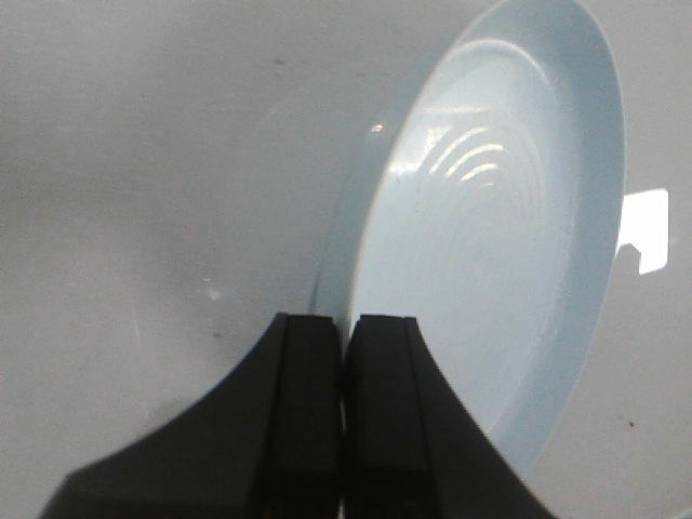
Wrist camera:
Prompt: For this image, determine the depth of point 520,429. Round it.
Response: around 9 in

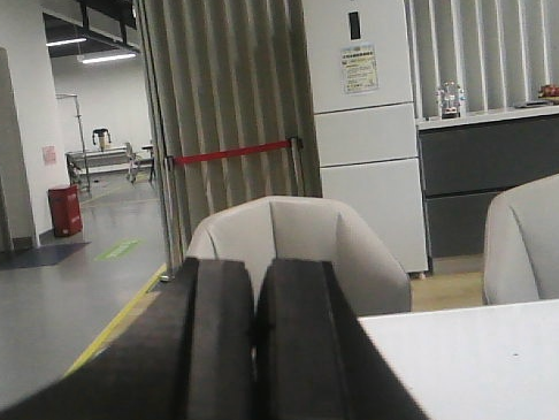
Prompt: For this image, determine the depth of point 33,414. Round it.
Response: around 3 in

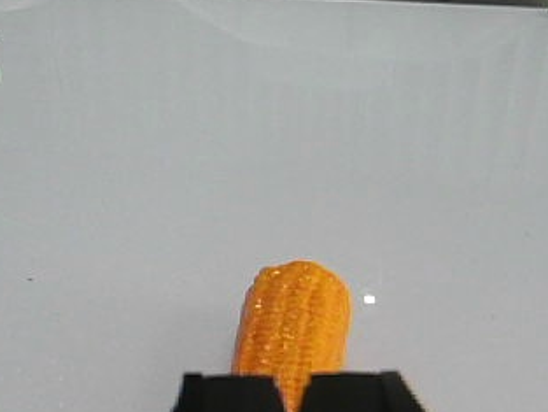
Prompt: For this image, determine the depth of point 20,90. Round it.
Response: around 25 in

